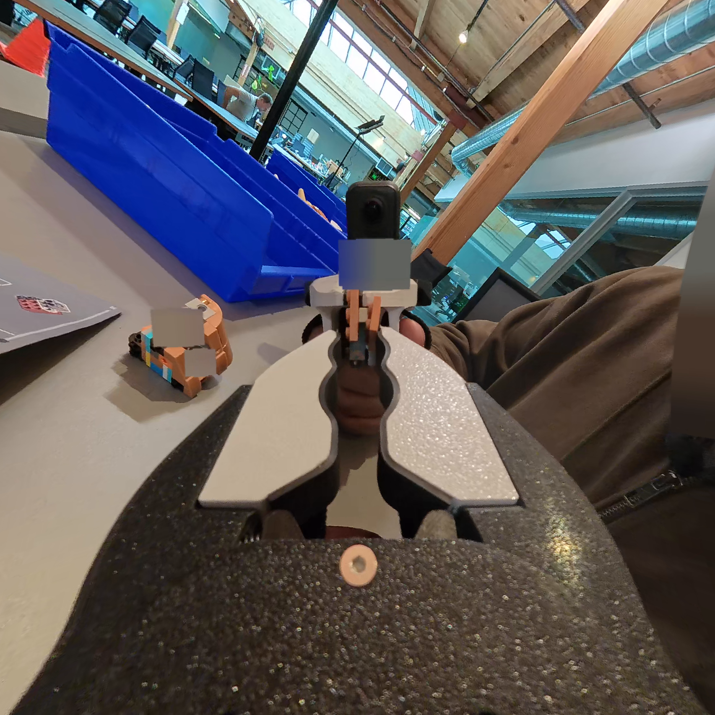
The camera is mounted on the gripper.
Can you measure the surface at (x=303, y=463) to the surface at (x=636, y=169), in millimeters?

3837

Looking at this photo, would you say the surface at (x=529, y=24) is nearer to the camera than the surface at (x=370, y=637)? (Y/N)

N.

Could you estimate how much farther the surface at (x=353, y=342) is from the camera than the surface at (x=254, y=452), in millimeters?

60

Is the gap between the camera and the surface at (x=636, y=169) smaller than 1200 mm? (Y/N)

N.

How far does the camera sit from the surface at (x=303, y=463), in millimeters?

71

The surface at (x=125, y=163) is how far from the camera, in millimeters?

304

Any idea how far the surface at (x=125, y=163) is from the surface at (x=254, y=452), in millimeters?

373

